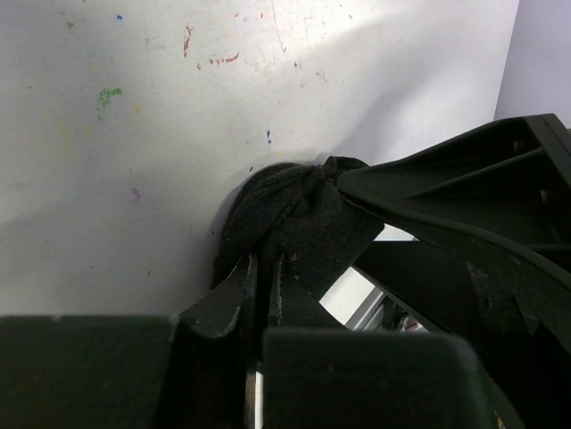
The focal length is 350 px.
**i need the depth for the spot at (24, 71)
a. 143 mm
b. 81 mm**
b.

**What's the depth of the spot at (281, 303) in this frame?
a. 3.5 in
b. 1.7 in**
a.

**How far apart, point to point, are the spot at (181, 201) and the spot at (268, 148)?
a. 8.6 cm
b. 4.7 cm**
b.

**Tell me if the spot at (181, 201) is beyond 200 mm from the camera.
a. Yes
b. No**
b.

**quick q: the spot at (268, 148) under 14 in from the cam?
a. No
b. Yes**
b.

